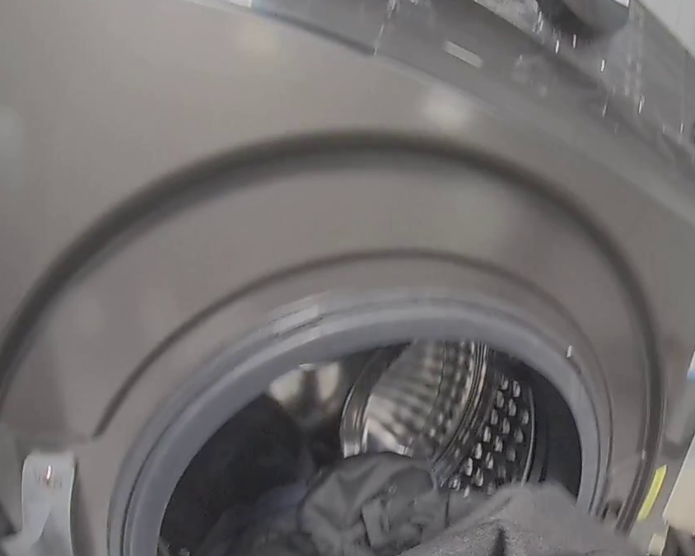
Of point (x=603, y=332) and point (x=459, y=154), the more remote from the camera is point (x=603, y=332).
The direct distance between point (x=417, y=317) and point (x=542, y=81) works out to 13.0 centimeters.
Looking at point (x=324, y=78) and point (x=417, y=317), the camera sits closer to point (x=324, y=78).
